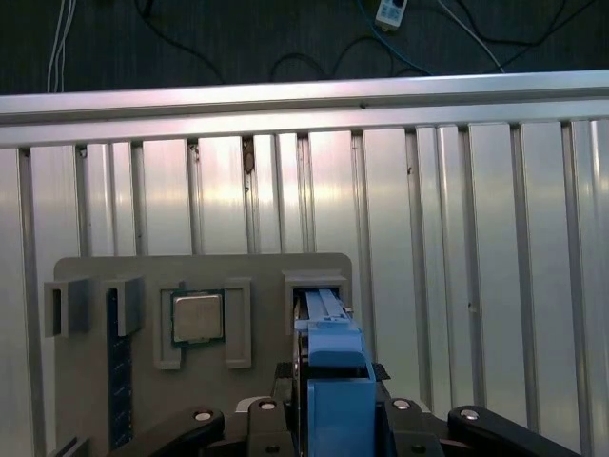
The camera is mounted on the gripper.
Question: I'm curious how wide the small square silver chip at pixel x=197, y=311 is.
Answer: 3.2cm

